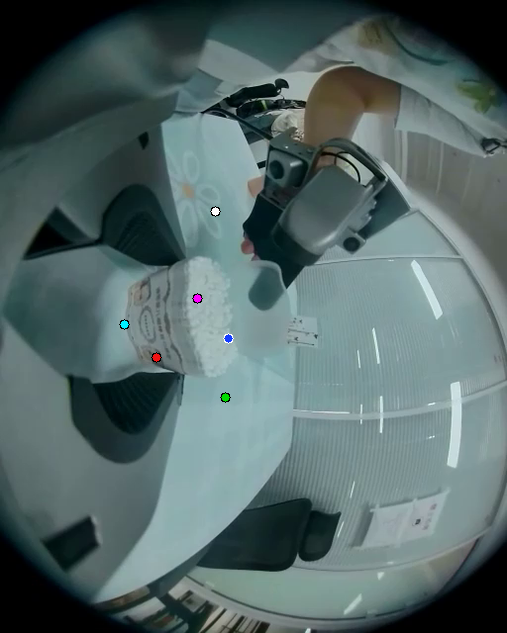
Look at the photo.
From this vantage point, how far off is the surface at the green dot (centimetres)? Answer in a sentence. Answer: The surface at the green dot sits about 20.9 centimeters away.
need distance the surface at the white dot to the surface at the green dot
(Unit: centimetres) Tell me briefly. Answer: Approximately 29.6 centimeters.
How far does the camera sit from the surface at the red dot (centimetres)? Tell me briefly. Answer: Somewhere near 9.5 centimeters.
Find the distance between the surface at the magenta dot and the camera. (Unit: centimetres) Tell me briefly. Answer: Depth: 7.4 centimeters.
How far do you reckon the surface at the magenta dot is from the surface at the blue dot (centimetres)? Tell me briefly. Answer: Close to 2.9 centimeters.
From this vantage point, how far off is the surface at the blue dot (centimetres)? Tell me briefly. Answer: Looks like 8.6 centimeters.
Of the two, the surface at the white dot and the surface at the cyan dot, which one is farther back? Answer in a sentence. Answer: The more distant is the surface at the white dot.
